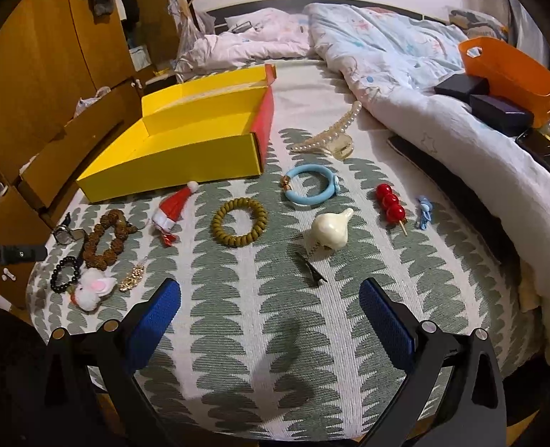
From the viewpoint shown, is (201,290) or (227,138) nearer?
(201,290)

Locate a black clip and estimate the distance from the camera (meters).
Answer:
[312,268], 0.181 meters

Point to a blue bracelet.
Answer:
(311, 184)

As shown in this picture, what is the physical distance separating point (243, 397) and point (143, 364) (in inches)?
4.15

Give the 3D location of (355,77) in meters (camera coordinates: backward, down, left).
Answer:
(-0.400, -0.333, -0.186)

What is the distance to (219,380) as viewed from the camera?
0.446 feet

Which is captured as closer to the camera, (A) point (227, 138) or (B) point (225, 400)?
(B) point (225, 400)

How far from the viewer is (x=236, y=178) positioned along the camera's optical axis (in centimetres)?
25.9

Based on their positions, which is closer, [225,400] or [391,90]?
[225,400]

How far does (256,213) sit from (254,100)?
307 mm

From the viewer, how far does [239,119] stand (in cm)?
39.6

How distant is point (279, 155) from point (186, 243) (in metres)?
0.163

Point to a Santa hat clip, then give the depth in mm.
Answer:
[174, 209], 235 mm

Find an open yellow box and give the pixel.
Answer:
[188,140]

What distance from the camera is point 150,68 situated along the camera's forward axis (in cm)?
134.5

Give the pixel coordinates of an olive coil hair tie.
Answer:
[240, 221]

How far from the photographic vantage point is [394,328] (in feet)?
0.234

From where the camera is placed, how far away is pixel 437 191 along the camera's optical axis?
0.775ft

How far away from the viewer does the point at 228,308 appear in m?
0.171

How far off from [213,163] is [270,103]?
7.62 inches

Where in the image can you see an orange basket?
(508,76)

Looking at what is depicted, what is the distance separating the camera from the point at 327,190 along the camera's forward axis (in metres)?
0.214

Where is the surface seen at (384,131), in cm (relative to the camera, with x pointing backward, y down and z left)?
(-32.3, -15.7, -19.1)
